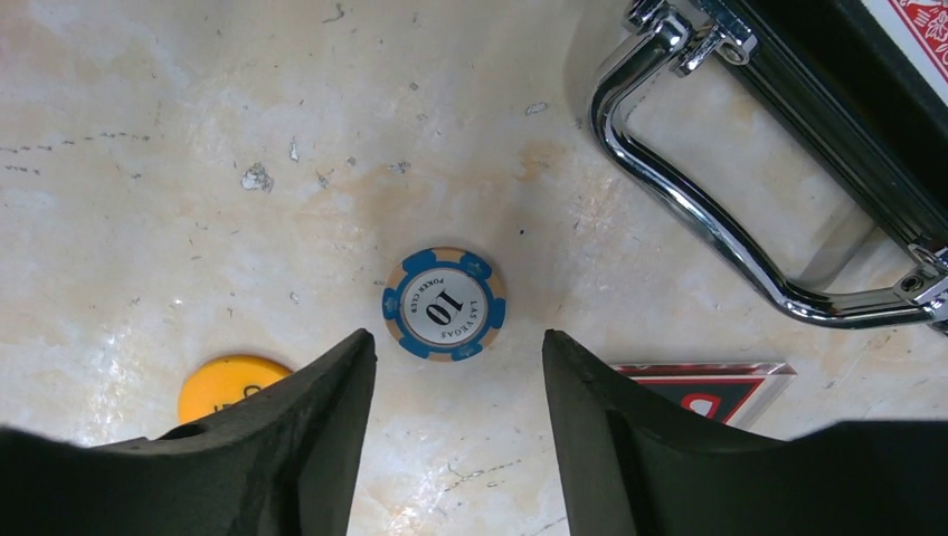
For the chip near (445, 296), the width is 4.0 cm.
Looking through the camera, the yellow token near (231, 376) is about 16.5 cm away.
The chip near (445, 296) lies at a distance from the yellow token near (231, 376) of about 7.9 cm.
